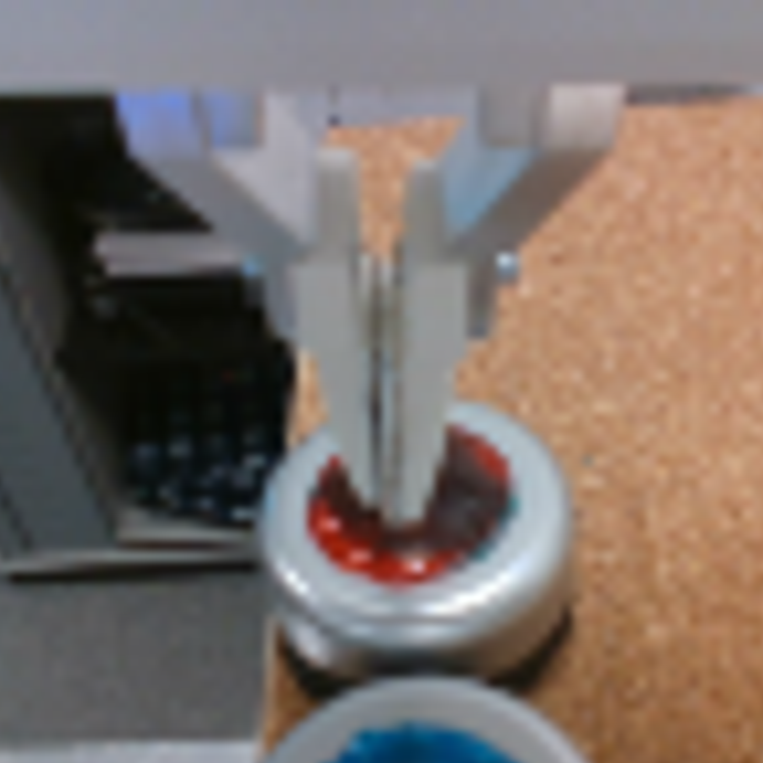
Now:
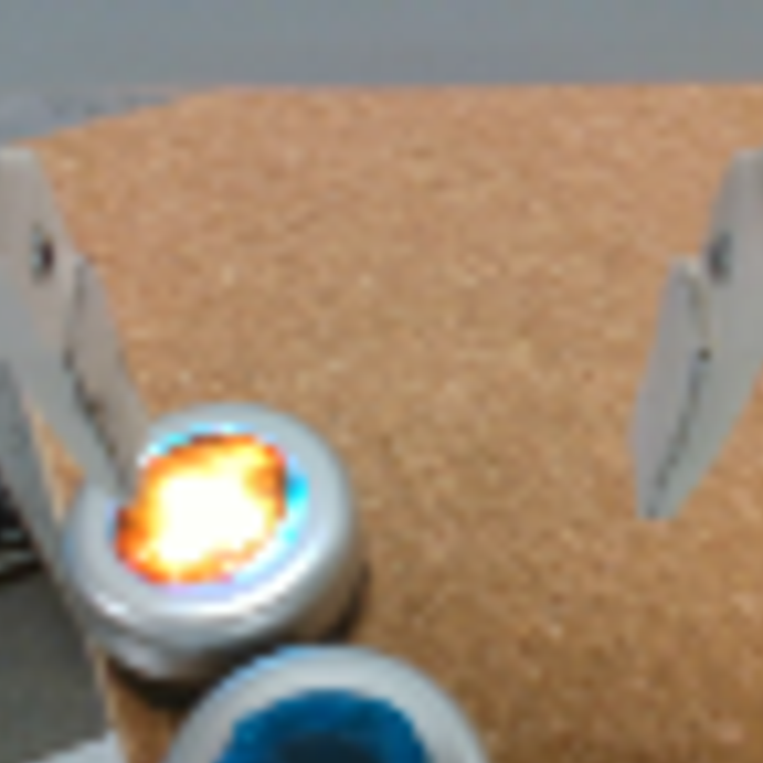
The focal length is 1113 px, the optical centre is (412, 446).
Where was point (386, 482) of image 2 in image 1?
[624, 540]
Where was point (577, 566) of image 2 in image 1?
out of view
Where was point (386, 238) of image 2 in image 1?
[709, 288]
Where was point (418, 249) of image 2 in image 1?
[741, 306]
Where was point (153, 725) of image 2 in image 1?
[297, 715]
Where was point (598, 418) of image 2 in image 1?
out of view
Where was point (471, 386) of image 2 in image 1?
[754, 465]
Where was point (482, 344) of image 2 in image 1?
out of view
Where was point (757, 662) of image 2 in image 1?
out of view
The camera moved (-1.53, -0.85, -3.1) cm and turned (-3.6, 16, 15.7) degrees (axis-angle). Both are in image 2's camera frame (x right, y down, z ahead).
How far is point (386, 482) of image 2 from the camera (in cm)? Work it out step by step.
Same point in image 1: (624, 540)
Lens distortion: small
Corrected for the turn = (624, 540) rotated by (3.6, -16, -15.7) degrees = (322, 452)
Disparity in x = 322 − 386 = -64 px
Pixels from centre = 322 − 412 = -90 px
Depth = (focal length × move right − pixels from centre × move ahead) / disparity = (1113 × (-1.53) − (-90) × (-3.1)) / (-64) = (-1702.89 − 279) / (-64) = -1981.89 / (-64) = 31.0 cm
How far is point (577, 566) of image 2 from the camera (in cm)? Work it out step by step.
Same point in image 1: out of view, so can't triangulate
Depth ≈ 28.7 cm
